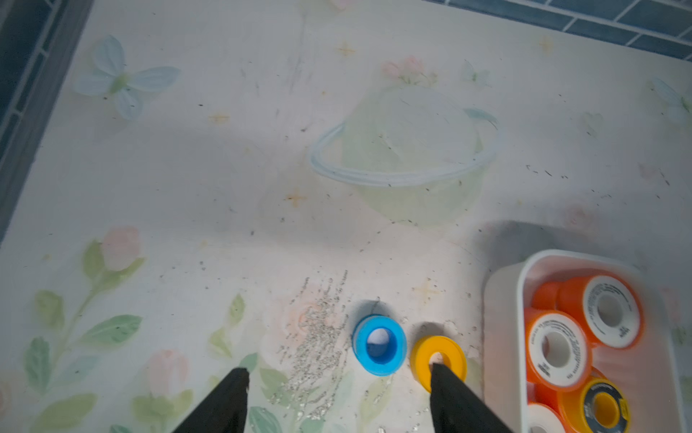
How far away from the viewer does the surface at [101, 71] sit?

approximately 12 inches

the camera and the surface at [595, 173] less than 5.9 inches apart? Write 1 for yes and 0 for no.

0

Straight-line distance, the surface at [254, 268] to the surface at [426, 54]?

approximately 15 inches

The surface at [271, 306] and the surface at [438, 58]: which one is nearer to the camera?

the surface at [271, 306]

